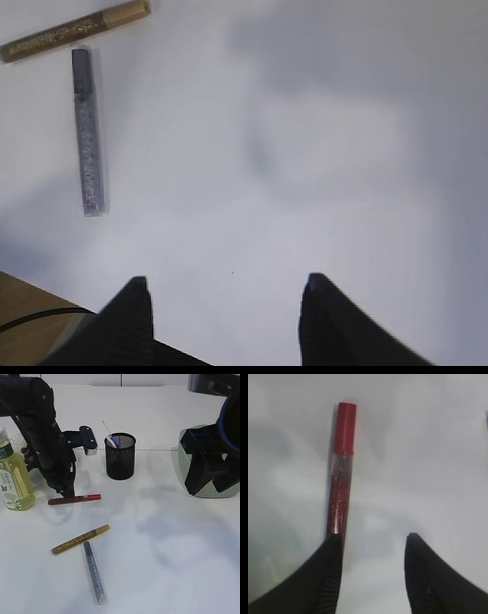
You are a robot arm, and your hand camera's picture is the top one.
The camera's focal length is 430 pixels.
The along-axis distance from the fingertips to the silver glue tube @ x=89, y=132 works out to 24 centimetres.
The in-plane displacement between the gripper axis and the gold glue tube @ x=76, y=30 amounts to 11 centimetres to the left and 5 centimetres up.
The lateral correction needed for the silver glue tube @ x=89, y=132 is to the left.
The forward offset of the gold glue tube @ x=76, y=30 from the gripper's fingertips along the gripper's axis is 26 centimetres.
